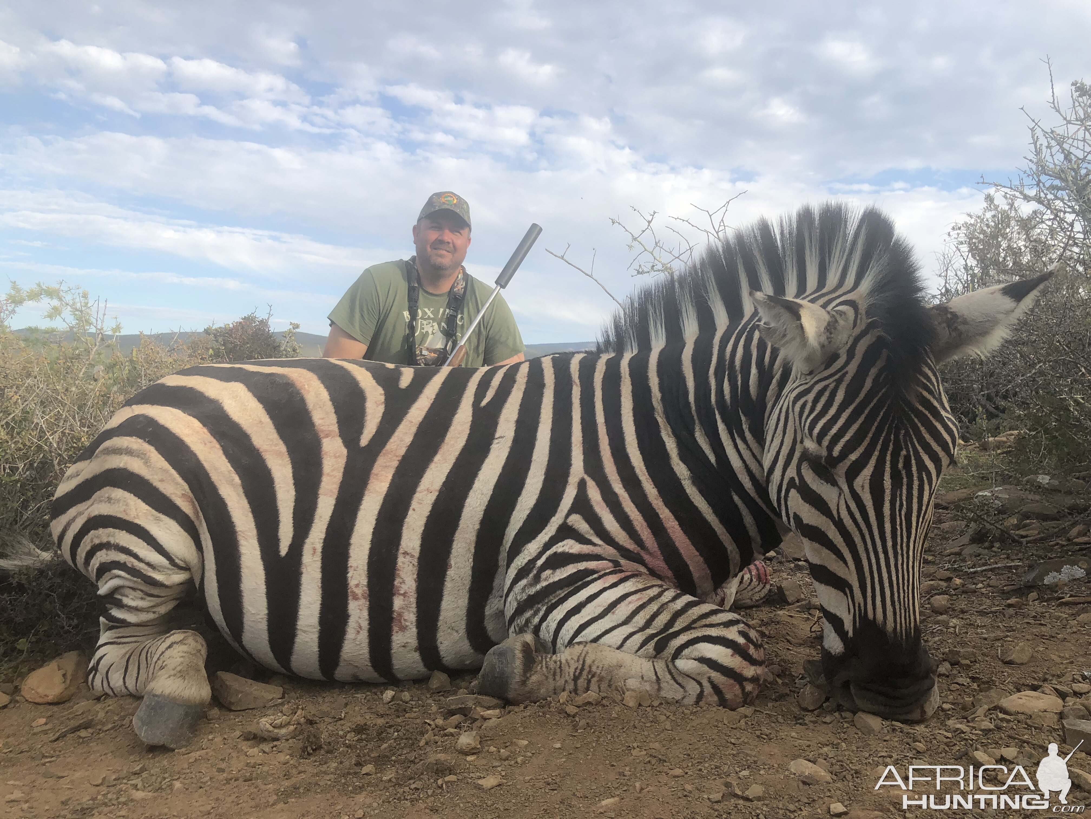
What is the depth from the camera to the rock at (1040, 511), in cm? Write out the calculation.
Opposite edges: (1019, 510), (1060, 515)
Actual span across the view: about 26.2 cm
Span in pixels = sqrt((1060 - 1019)^2 + (515 - 510)^2) = 41 px
Focal length: about 680 px
Depth = focal length * actual span / span in pixels = 680 * 26.2 / 41 = 434.5 cm
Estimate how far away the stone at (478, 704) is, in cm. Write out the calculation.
Opposite edges: (444, 704), (504, 705)
Actual span across the view: about 24.1 cm
Span in pixels = sqrt((504 - 444)^2 + (705 - 704)^2) = 60 px
Depth = focal length * actual span / span in pixels = 680 * 24.1 / 60 = 273.1 cm
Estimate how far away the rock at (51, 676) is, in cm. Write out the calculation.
Opposite edges: (21, 695), (86, 658)
Actual span across the view: about 37.6 cm
Span in pixels = sqrt((86 - 21)^2 + (695 - 658)^2) = 75 px
Depth = focal length * actual span / span in pixels = 680 * 37.6 / 75 = 340.9 cm
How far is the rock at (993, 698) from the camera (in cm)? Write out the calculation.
Opposite edges: (975, 705), (1005, 691)
Actual span across the view: about 12.1 cm
Span in pixels = sqrt((1005 - 975)^2 + (705 - 691)^2) = 33 px
Depth = focal length * actual span / span in pixels = 680 * 12.1 / 33 = 249.3 cm
